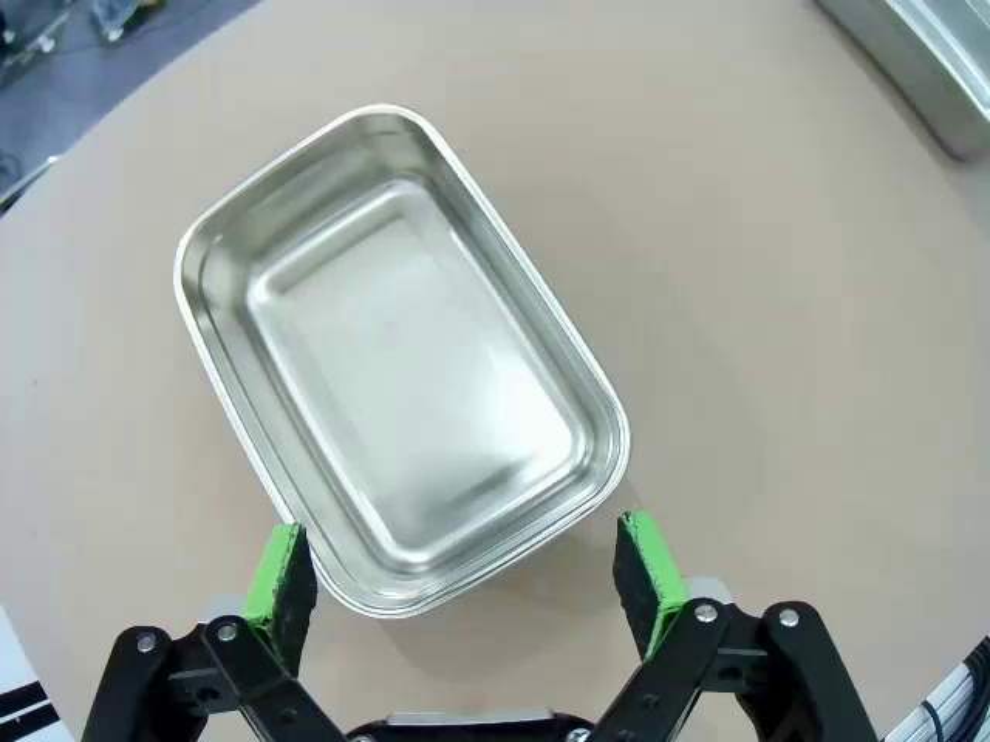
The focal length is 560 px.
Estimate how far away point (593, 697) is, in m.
0.237
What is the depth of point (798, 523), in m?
0.237
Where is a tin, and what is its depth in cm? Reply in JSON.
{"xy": [399, 348], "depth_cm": 25.5}
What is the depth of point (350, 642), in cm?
24.8
